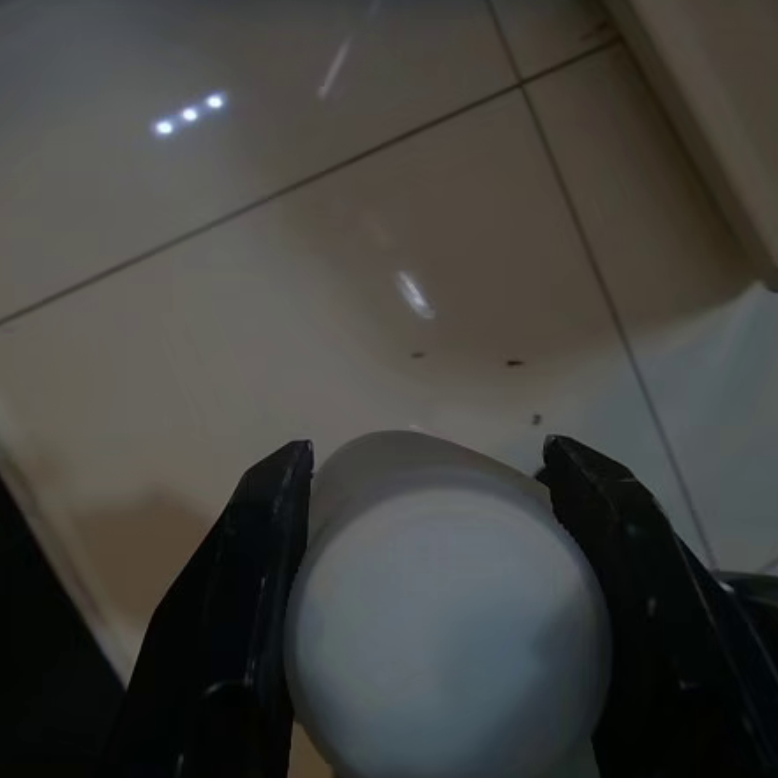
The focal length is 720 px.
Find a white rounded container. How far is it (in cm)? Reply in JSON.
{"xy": [441, 646], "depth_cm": 7.4}
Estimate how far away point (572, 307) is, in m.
0.717
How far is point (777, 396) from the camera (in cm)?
77.4
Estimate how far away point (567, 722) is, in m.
0.072
